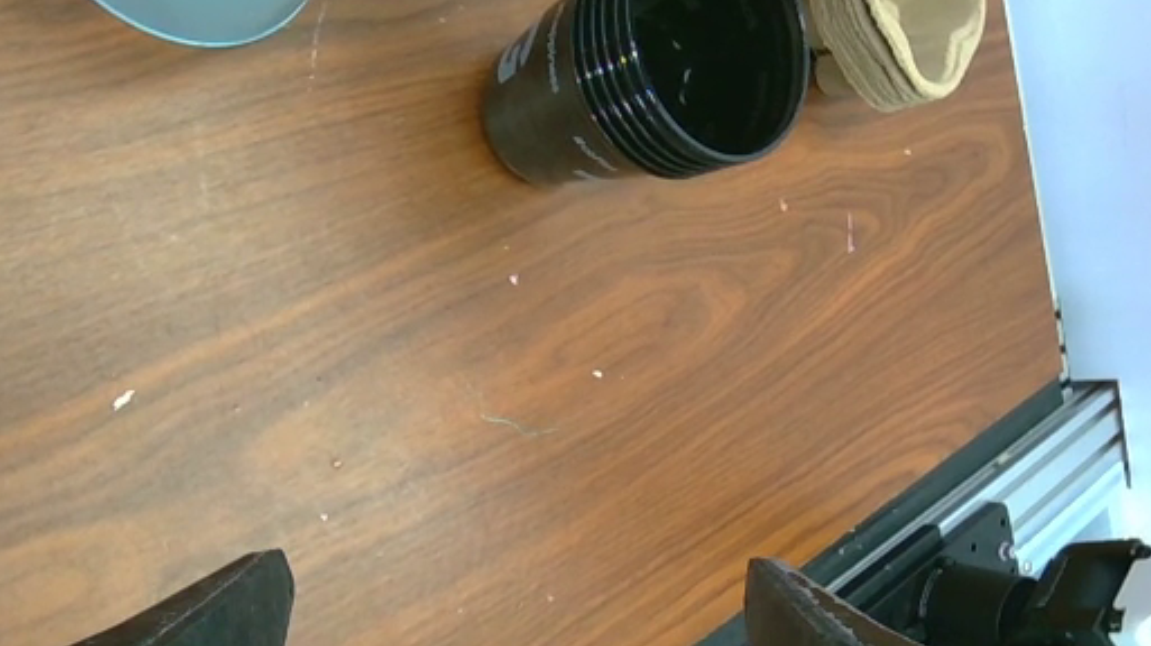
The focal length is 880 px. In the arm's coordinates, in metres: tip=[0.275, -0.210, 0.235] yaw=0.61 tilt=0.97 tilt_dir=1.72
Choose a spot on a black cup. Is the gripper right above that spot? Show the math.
Black cup: at (640, 70)
Going straight down, the gripper lands at: (216, 480)
Offset right in the image ≈ 0.110 m
Offset up in the image ≈ 0.142 m
Image right, in the arm's axes = (cos(yaw), sin(yaw)) = (cos(0.61), sin(0.61)) = (0.820, 0.573)
Image up, in the arm's axes = (-sin(yaw), cos(yaw)) = (-0.573, 0.820)
Move = offset right * image right + offset up * image up = 0.110 * (0.820, 0.573) + 0.142 * (-0.573, 0.820) = (0.009, 0.179) m
Target = tip + move = (0.275, -0.210) + (0.009, 0.179) = (0.284, -0.031) m
Distance to move = sqrt(0.009^2 + 0.179^2) = 0.179 m
Lined up (within 0.02 m)? 0.179 >= 0.02, so no
